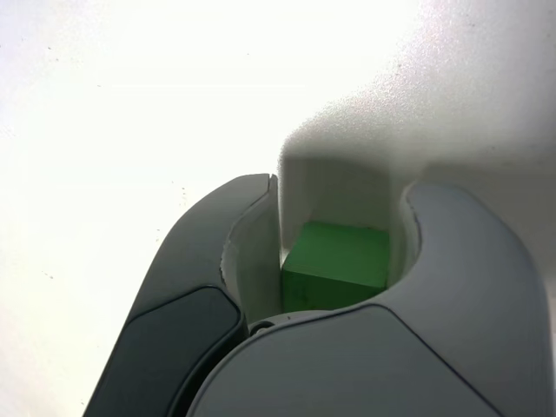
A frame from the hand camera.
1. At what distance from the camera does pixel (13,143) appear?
210 millimetres
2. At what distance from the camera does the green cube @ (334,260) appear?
135 millimetres
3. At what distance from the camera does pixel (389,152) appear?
137 millimetres
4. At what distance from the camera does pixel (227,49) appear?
139 millimetres
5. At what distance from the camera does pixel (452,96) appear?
121 millimetres
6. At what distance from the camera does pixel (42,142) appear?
201 millimetres
